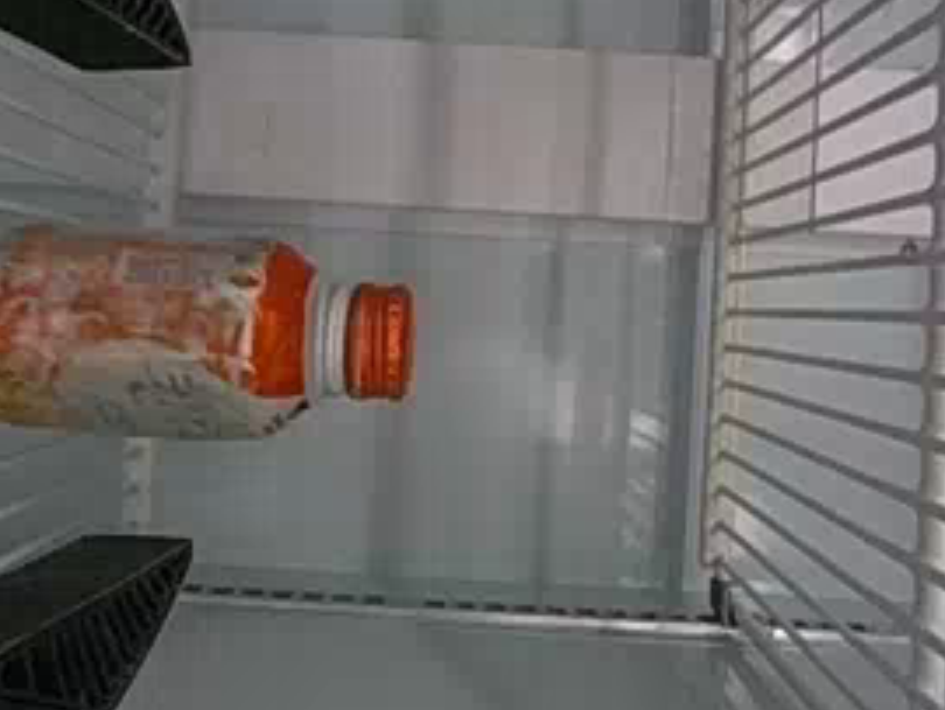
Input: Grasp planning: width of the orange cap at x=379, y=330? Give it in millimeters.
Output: 19 mm
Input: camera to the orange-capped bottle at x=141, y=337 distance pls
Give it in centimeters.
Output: 21.7 cm
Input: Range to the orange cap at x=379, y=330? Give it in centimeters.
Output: 23.3 cm
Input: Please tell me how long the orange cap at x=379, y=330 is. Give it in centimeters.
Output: 3.4 cm
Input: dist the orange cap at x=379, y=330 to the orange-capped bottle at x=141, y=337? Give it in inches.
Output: 2.7 in
